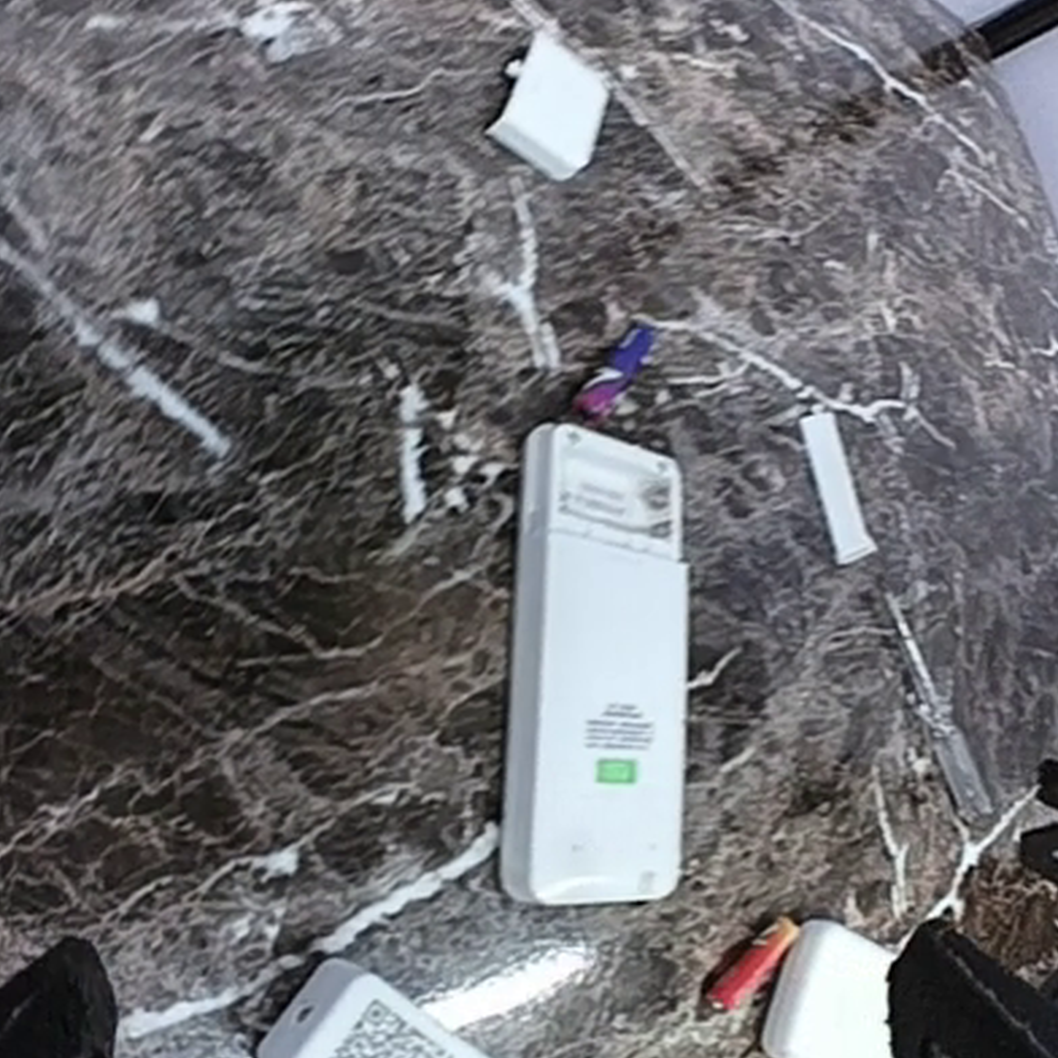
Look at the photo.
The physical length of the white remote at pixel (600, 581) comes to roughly 13.4 cm.
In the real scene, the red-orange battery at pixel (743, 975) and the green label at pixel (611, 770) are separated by 10.0 cm, point to point.
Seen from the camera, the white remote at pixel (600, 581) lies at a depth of 26.0 cm.
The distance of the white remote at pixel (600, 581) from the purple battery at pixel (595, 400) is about 6.0 cm.
